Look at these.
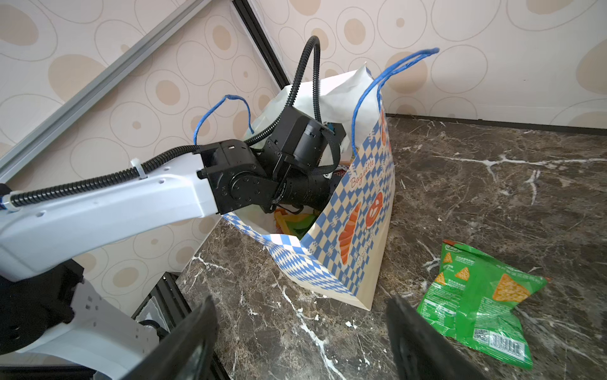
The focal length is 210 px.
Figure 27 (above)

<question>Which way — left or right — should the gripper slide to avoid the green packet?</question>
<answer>left</answer>
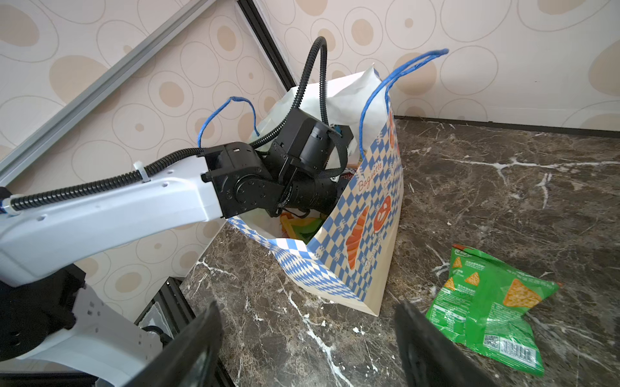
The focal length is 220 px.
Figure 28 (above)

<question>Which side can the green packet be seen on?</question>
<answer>right</answer>
